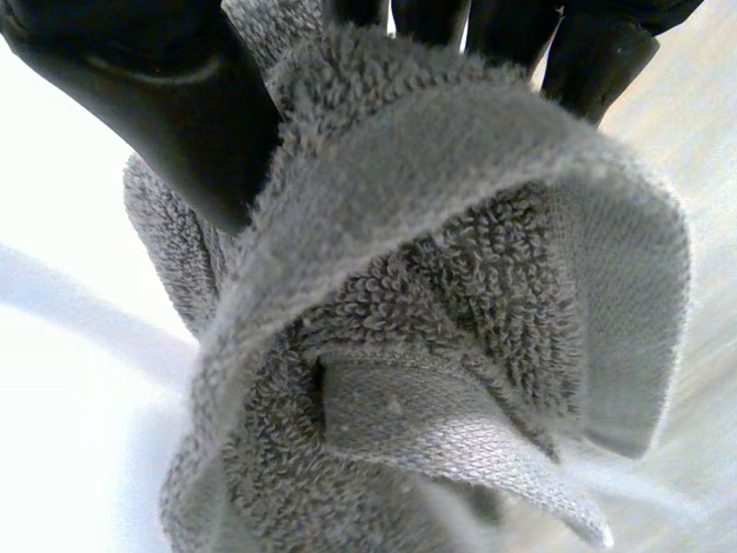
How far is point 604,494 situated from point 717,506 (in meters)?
0.097

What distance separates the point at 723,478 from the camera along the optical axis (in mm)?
449

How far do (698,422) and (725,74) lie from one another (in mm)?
469

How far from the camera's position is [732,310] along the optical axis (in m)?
0.503

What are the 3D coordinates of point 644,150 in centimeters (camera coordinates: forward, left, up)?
(63.8, -38.2, 17.5)

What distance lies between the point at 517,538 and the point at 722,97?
0.618 m

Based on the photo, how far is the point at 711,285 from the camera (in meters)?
0.524

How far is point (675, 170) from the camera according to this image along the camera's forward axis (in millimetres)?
603

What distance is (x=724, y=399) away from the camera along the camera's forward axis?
0.474 meters

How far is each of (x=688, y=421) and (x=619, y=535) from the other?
0.137 m

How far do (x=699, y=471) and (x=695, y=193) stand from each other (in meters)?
0.329

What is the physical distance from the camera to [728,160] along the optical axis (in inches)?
22.47

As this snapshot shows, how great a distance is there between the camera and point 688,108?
0.628 m

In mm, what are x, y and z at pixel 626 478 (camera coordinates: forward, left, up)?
(491, -274, -214)

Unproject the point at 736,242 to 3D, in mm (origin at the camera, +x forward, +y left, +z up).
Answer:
(529, -421, 38)

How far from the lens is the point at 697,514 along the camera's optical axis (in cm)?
44.8

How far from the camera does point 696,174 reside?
1.919 ft

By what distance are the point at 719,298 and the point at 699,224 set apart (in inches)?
3.88
